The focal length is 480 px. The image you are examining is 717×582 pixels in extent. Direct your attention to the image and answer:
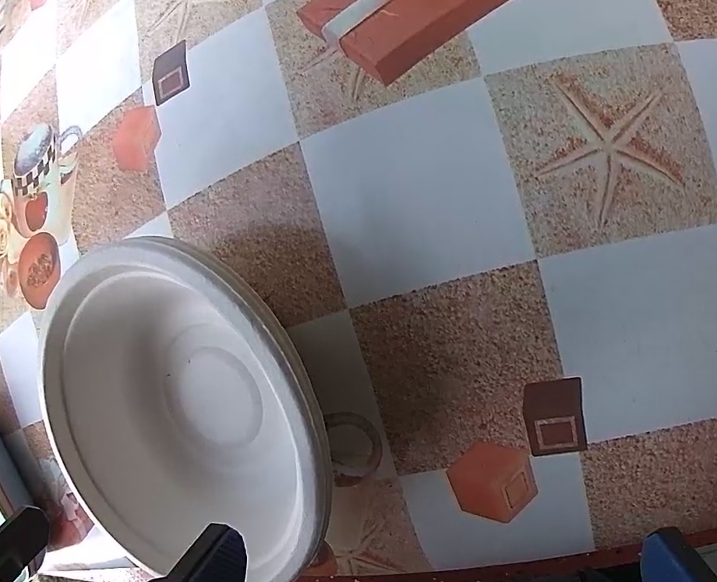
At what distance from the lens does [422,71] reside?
150 mm

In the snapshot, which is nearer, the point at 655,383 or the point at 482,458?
the point at 655,383

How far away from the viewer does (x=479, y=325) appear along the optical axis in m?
0.153

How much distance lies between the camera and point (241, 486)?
183 mm

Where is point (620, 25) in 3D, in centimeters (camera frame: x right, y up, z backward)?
(7.9, 9.3, -12.5)

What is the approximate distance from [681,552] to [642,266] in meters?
0.089

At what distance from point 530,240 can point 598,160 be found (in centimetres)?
3.5

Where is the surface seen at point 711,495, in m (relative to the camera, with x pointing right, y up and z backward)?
(0.123, -0.067, -0.124)

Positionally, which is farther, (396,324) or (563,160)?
(396,324)

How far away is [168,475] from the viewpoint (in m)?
0.191

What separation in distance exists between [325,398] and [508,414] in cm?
6.8

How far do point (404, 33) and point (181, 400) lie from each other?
16.7 cm

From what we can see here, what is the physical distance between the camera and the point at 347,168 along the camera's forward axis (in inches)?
6.42

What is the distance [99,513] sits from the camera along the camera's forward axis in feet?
0.556

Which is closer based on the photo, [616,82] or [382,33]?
[616,82]

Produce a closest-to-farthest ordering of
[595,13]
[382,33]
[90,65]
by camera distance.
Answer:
[595,13] → [382,33] → [90,65]

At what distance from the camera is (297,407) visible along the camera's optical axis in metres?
0.123

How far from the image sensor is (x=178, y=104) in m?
0.184

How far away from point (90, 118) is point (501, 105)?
0.630ft

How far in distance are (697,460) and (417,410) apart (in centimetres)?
10.2

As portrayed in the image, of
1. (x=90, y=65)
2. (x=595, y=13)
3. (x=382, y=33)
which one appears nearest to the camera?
(x=595, y=13)

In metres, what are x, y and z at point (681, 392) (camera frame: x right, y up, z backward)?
(0.105, -0.029, -0.129)

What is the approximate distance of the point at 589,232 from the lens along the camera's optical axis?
0.138 meters
